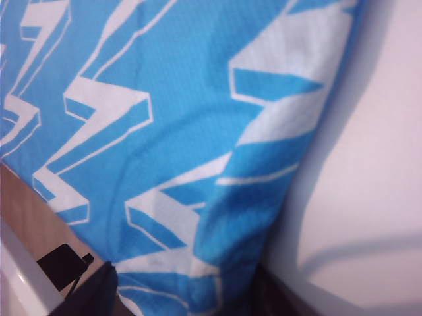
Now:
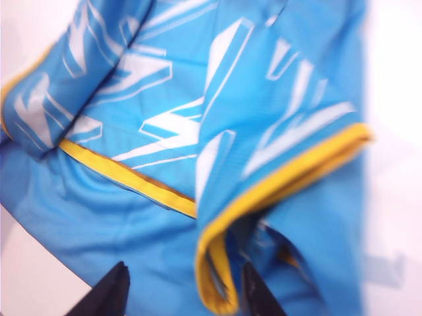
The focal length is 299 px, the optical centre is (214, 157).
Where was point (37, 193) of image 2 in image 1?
out of view
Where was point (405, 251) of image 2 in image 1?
out of view
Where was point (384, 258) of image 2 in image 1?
out of view
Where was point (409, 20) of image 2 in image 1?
out of view
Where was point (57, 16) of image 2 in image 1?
out of view
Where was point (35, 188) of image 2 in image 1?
out of view
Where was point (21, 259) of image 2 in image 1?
out of view
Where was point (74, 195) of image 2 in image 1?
out of view
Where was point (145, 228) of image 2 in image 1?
out of view
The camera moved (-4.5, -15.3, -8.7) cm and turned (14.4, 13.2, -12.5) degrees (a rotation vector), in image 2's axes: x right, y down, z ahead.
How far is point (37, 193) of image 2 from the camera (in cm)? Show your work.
Match in image 1: out of view, so can't triangulate
Depth: about 31.0 cm
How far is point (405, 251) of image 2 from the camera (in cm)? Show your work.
Match in image 1: out of view, so can't triangulate
Depth: about 17.5 cm
